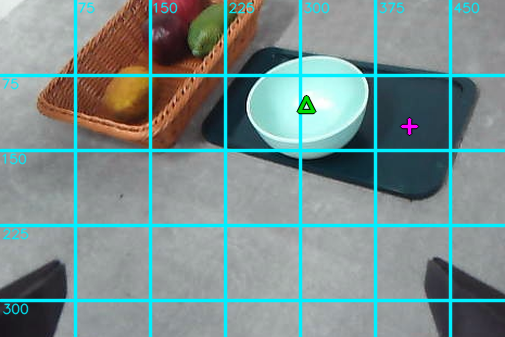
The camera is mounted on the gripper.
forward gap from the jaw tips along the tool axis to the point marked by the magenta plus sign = 37.0 centimeters.
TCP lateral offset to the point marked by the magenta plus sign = Right: 16.7 centimeters.
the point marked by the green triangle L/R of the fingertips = Right.
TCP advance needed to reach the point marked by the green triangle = 41.5 centimeters.
